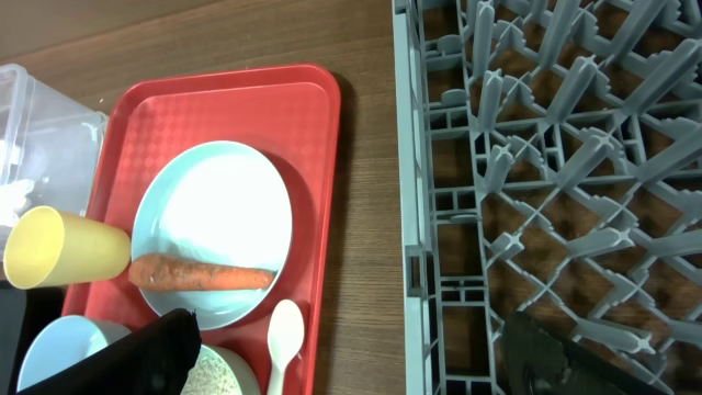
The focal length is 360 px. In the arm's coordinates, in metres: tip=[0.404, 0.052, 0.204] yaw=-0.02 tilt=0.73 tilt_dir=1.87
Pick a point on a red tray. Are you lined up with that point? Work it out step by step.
Red tray: at (267, 109)
Where the gripper would land if lowered vertically: (401, 309)
Error right in the picture ~ -0.151 m
Error up in the picture ~ 0.198 m
Picture right, in the arm's axes = (cos(yaw), sin(yaw)) = (cos(-0.02), sin(-0.02)) = (1.000, -0.020)
Picture up, in the arm's axes = (-sin(yaw), cos(yaw)) = (0.020, 1.000)
Move = error right * picture right + error up * picture up = -0.151 * (1.000, -0.020) + 0.198 * (0.020, 1.000) = (-0.147, 0.201) m
Goal = tip + move = (0.404, 0.052) + (-0.147, 0.201) = (0.257, 0.253) m
Length of the move = sqrt((-0.147)**2 + 0.201**2) = 0.249 m
Lined up (within 0.02 m)? 0.249 >= 0.02, so no
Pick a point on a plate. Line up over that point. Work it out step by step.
Plate: at (215, 210)
Where the gripper would land if lowered vertically: (401, 309)
Error right in the picture ~ -0.203 m
Error up in the picture ~ 0.090 m
Picture right, in the arm's axes = (cos(yaw), sin(yaw)) = (cos(-0.02), sin(-0.02)) = (1.000, -0.020)
Picture up, in the arm's axes = (-sin(yaw), cos(yaw)) = (0.020, 1.000)
Move = error right * picture right + error up * picture up = -0.203 * (1.000, -0.020) + 0.090 * (0.020, 1.000) = (-0.201, 0.094) m
Goal = tip + move = (0.404, 0.052) + (-0.201, 0.094) = (0.203, 0.146) m
Length of the move = sqrt((-0.201)**2 + 0.094**2) = 0.222 m
Lined up before moving (within 0.02 m)? 0.222 >= 0.02, so no
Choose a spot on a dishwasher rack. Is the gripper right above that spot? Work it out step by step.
Dishwasher rack: at (530, 142)
Where the gripper would land if lowered vertically: (401, 309)
Error right in the picture ~ 0.093 m
Error up in the picture ~ 0.120 m
Picture right, in the arm's axes = (cos(yaw), sin(yaw)) = (cos(-0.02), sin(-0.02)) = (1.000, -0.020)
Picture up, in the arm's axes = (-sin(yaw), cos(yaw)) = (0.020, 1.000)
Move = error right * picture right + error up * picture up = 0.093 * (1.000, -0.020) + 0.120 * (0.020, 1.000) = (0.095, 0.118) m
Goal = tip + move = (0.404, 0.052) + (0.095, 0.118) = (0.499, 0.170) m
Length of the move = sqrt(0.095**2 + 0.118**2) = 0.151 m
Lined up (within 0.02 m)? 0.151 >= 0.02, so no
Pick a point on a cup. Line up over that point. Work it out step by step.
Cup: at (67, 250)
Where the gripper would land if lowered vertically: (401, 309)
Error right in the picture ~ -0.303 m
Error up in the picture ~ 0.041 m
Picture right, in the arm's axes = (cos(yaw), sin(yaw)) = (cos(-0.02), sin(-0.02)) = (1.000, -0.020)
Picture up, in the arm's axes = (-sin(yaw), cos(yaw)) = (0.020, 1.000)
Move = error right * picture right + error up * picture up = -0.303 * (1.000, -0.020) + 0.041 * (0.020, 1.000) = (-0.302, 0.047) m
Goal = tip + move = (0.404, 0.052) + (-0.302, 0.047) = (0.102, 0.099) m
Length of the move = sqrt((-0.302)**2 + 0.047**2) = 0.306 m
Lined up before moving (within 0.02 m)? 0.306 >= 0.02, so no
